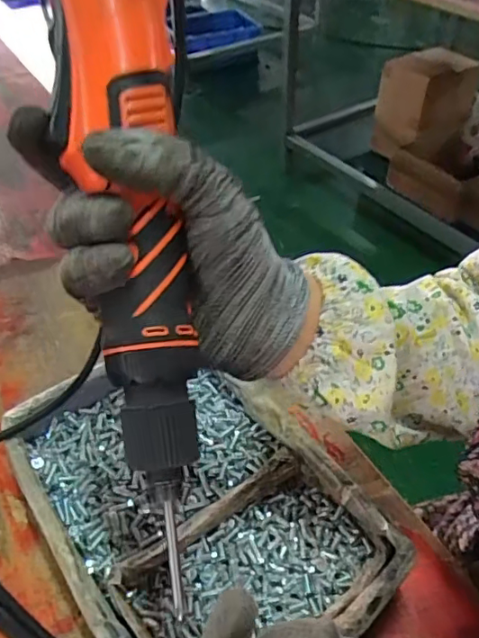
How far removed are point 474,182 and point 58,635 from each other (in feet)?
6.107

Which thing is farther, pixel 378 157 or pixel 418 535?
pixel 378 157

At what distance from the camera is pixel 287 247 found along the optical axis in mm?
1921

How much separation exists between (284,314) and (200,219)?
0.059m

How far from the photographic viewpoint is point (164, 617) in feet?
1.018

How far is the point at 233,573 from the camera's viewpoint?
13.03 inches

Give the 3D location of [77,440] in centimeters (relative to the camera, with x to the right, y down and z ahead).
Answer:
(-11.8, 8.9, 39.3)

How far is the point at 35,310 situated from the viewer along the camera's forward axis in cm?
56.3

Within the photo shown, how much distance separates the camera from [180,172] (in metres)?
0.215

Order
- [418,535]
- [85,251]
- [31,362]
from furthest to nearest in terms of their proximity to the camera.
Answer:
[31,362]
[418,535]
[85,251]

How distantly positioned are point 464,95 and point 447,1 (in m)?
0.934

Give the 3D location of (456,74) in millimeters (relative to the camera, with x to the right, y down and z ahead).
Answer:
(783, -872, 2091)

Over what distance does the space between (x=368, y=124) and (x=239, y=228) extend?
7.112 ft

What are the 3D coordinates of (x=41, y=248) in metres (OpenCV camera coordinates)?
(-0.228, -0.079, 0.647)

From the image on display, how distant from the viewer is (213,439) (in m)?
0.404

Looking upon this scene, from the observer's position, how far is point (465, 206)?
1.799 m

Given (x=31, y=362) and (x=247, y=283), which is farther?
(x=31, y=362)

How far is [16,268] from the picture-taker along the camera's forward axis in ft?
2.019

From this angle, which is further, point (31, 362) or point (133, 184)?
point (31, 362)

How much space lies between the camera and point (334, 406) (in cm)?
27.1

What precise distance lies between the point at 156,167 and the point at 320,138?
81.56 inches

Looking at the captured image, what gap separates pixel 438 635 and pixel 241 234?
0.283 m

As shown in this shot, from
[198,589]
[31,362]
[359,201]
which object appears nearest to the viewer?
[198,589]
